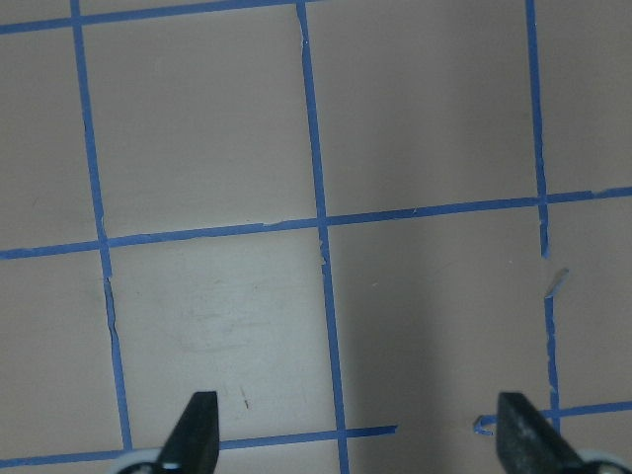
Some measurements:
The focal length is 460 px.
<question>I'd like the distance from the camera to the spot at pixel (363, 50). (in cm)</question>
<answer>48.1 cm, roughly.</answer>
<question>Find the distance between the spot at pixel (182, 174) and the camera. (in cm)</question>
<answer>Estimated at 49.2 cm.</answer>
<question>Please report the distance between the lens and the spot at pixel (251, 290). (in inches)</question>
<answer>I'd estimate 19.9 in.</answer>
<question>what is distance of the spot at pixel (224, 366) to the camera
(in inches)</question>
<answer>It's roughly 20.2 in from the lens.</answer>
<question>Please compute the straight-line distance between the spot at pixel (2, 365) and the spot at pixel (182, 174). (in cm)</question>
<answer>Roughly 29.4 cm.</answer>
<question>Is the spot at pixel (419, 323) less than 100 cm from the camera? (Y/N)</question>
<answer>Y.</answer>
